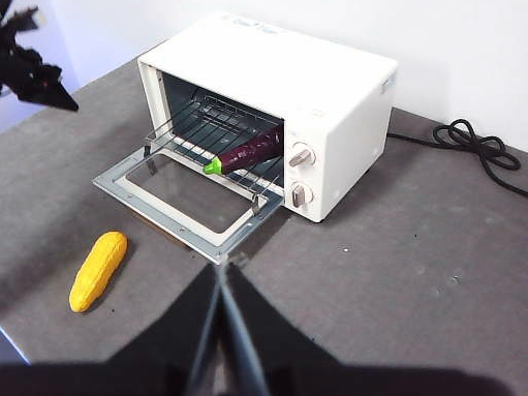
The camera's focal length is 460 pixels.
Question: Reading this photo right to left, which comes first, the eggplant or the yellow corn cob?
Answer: the eggplant

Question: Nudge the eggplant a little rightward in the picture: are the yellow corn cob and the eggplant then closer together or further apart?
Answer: further apart

